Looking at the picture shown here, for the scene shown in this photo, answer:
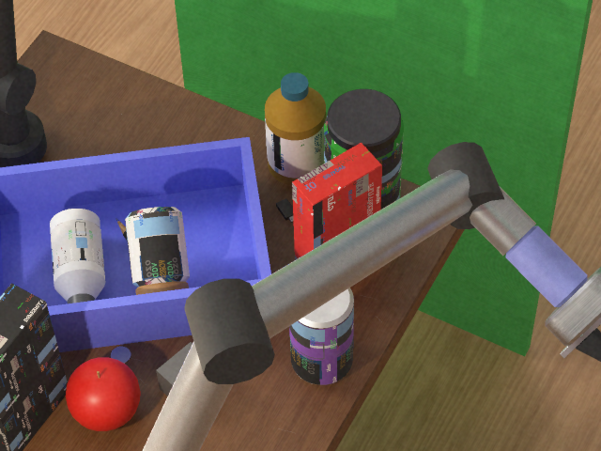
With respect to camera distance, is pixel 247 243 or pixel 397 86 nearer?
pixel 247 243

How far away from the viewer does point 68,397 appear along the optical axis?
67.75 inches

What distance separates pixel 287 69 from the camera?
241.4cm

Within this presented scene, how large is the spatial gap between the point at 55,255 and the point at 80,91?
0.892ft

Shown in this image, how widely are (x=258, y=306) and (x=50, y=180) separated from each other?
0.647 metres

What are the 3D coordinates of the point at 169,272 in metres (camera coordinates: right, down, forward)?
(-0.138, 0.049, 1.780)

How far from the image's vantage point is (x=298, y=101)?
183.7cm

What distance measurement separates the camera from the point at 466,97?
7.419 feet

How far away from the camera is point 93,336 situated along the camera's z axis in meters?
1.794

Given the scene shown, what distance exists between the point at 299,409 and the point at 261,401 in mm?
40

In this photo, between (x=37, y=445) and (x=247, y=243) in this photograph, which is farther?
(x=247, y=243)

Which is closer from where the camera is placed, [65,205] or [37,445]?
[37,445]

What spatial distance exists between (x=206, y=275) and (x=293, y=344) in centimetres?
16.6

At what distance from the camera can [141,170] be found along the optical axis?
74.07 inches

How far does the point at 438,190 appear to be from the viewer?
1.502m

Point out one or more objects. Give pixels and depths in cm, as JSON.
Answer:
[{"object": "coin", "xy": [121, 354], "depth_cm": 180.4}, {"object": "bottle", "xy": [77, 255], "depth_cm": 181.1}]

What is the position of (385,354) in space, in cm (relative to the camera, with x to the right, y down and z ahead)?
(9.1, 13.8, 180.6)

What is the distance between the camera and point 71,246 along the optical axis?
1818 mm
